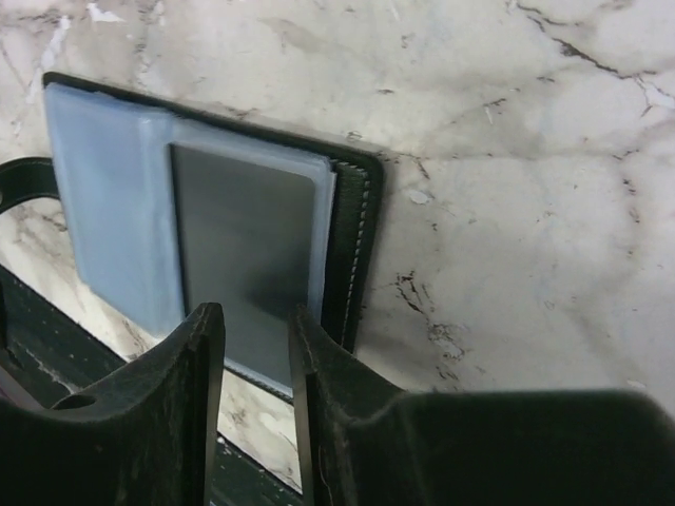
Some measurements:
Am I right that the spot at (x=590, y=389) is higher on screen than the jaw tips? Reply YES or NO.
NO.
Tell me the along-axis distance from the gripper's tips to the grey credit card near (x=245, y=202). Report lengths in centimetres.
2.6
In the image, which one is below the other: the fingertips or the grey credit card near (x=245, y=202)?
The fingertips.
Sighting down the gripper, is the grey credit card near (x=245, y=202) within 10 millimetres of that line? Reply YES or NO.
NO.
